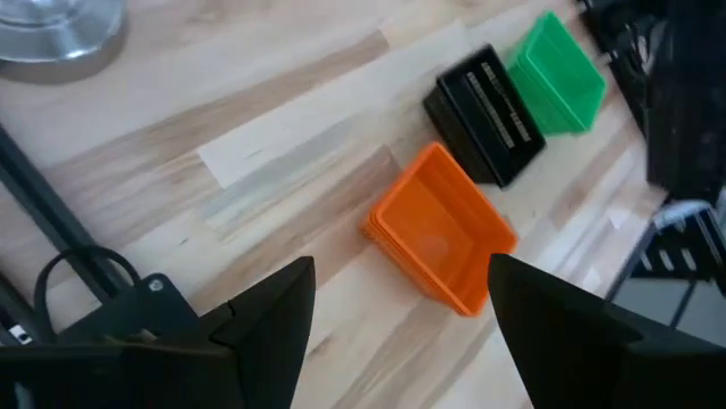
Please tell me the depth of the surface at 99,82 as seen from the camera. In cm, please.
The surface at 99,82 has a depth from the camera of 30.7 centimeters.
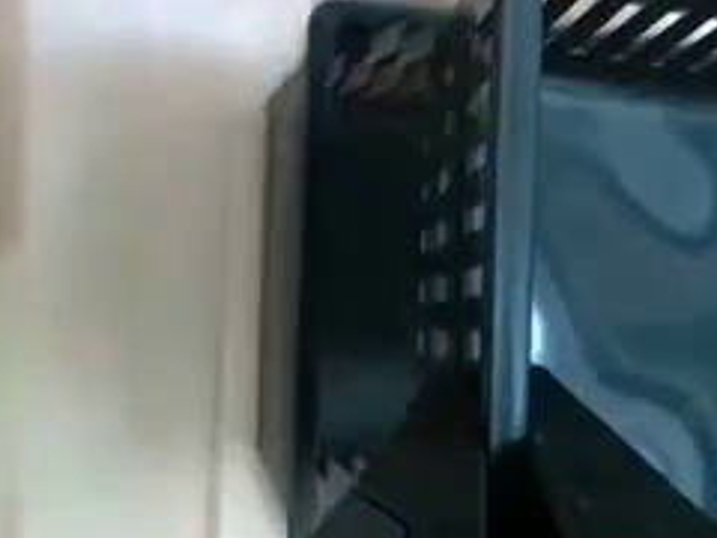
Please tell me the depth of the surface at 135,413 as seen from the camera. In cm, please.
The surface at 135,413 has a depth from the camera of 21.9 centimeters.
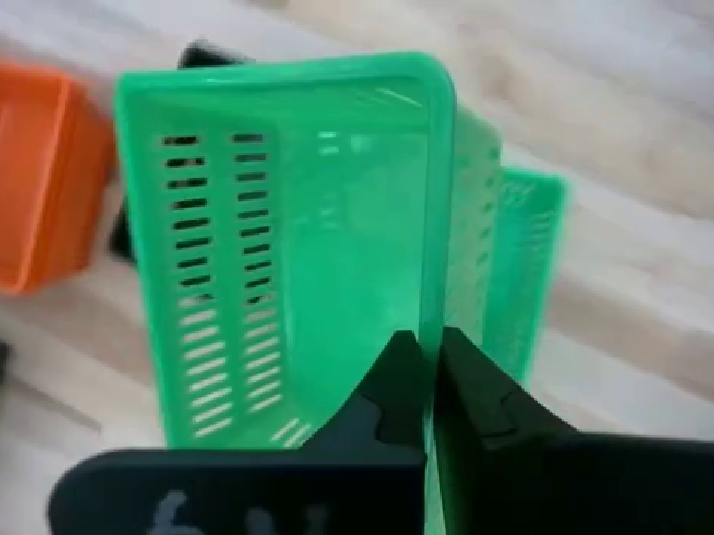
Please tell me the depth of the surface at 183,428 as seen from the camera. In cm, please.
The surface at 183,428 has a depth from the camera of 16.4 centimeters.
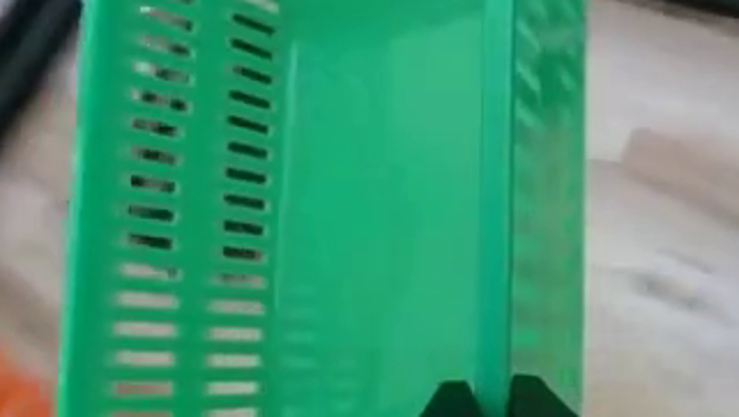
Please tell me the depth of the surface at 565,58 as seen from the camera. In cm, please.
The surface at 565,58 has a depth from the camera of 14.2 centimeters.
